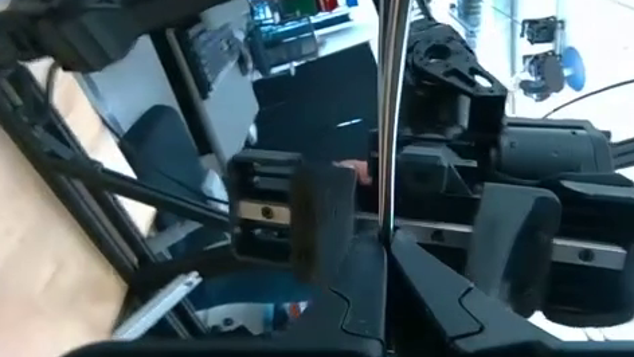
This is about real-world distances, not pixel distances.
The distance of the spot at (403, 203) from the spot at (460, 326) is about 14.3 centimeters.
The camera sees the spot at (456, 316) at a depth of 6.3 centimeters.
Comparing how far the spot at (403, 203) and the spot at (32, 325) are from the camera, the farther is the spot at (32, 325).
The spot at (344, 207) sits 17.5 centimeters from the camera.
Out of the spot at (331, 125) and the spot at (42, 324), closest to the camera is the spot at (42, 324).
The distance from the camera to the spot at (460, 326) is 6.0 centimeters.
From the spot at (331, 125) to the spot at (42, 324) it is 340.7 centimeters.
